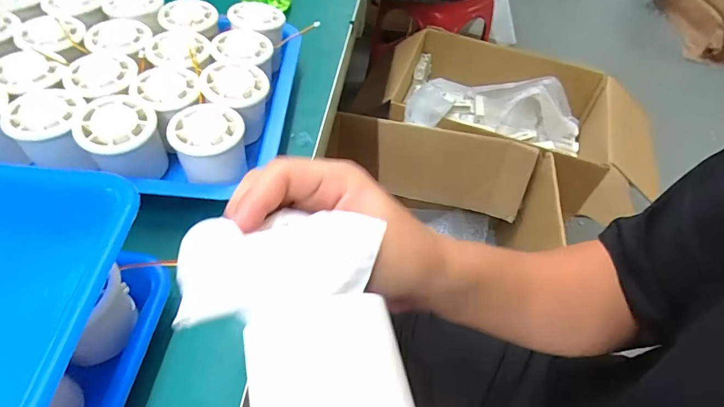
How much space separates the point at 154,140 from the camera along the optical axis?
355 mm

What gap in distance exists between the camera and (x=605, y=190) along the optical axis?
1.302 m

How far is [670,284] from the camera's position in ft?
0.871

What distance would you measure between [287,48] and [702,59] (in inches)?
100.88

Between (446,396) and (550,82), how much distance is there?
3.185 ft

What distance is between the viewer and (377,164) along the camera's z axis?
3.082 ft

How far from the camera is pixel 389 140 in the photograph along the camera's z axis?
91.1cm

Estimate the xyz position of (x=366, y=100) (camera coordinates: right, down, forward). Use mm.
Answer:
(14, -359, 1481)

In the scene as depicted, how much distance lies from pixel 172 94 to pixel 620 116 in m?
1.207

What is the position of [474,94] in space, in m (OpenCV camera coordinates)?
(0.329, -0.319, 1.246)

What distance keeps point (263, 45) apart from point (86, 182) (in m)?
0.214

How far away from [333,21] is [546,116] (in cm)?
80.2

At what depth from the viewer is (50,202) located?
0.262 metres

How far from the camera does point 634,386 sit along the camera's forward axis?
280mm

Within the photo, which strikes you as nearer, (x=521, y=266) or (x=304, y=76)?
(x=521, y=266)

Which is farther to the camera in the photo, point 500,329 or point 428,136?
point 428,136

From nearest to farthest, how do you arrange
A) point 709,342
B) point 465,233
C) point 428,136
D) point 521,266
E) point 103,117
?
point 709,342
point 521,266
point 103,117
point 428,136
point 465,233

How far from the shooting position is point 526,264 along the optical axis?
0.983ft

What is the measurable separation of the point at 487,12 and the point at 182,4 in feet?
3.974

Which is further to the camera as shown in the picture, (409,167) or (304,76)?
(409,167)

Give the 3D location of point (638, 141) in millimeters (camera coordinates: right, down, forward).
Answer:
(790, -176, 1219)

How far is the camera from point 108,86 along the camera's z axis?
35.4 cm

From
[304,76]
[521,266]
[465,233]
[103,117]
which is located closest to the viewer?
[521,266]
